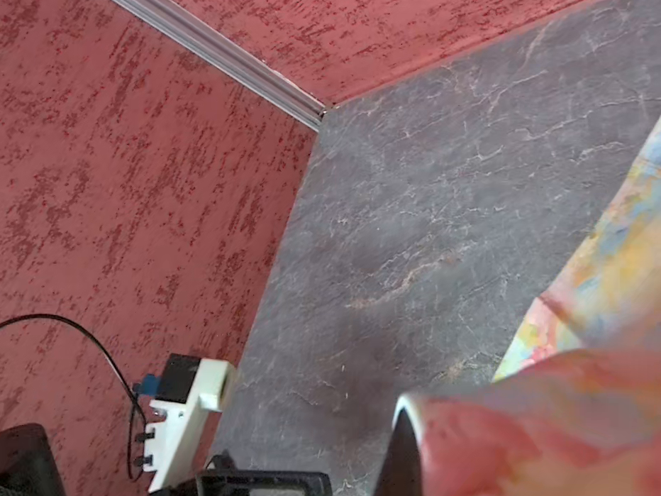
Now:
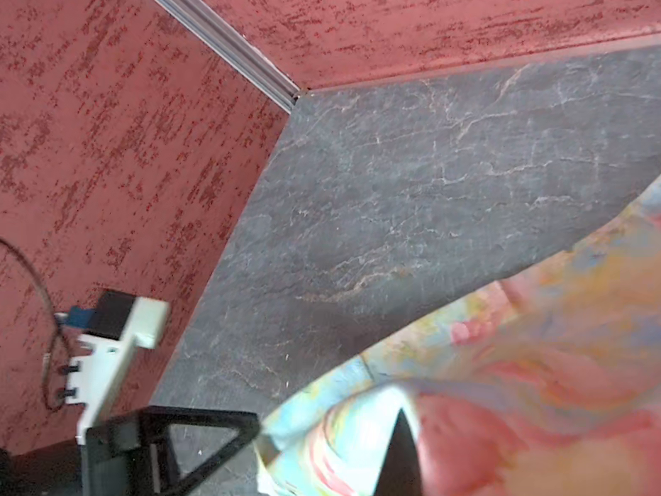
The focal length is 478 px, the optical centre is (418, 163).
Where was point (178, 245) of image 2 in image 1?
[225, 276]
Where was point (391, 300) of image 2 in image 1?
[442, 289]
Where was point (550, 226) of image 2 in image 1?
[600, 176]
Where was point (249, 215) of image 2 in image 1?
[290, 235]
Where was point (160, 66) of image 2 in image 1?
[187, 102]
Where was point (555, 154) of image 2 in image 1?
[594, 102]
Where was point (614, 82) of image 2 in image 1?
[647, 15]
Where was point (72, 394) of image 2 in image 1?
moved
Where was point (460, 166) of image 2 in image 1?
[495, 139]
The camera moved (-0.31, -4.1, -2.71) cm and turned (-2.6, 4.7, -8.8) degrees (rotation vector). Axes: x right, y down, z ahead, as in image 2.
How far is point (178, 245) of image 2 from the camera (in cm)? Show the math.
In image 1: (225, 276)
Lens distortion: small, but non-square pixels can throw off triangulation
Depth by eye: about 74.7 cm
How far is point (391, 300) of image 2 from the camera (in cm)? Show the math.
In image 1: (442, 289)
Lens distortion: small, but non-square pixels can throw off triangulation
Depth by eye: about 50.0 cm
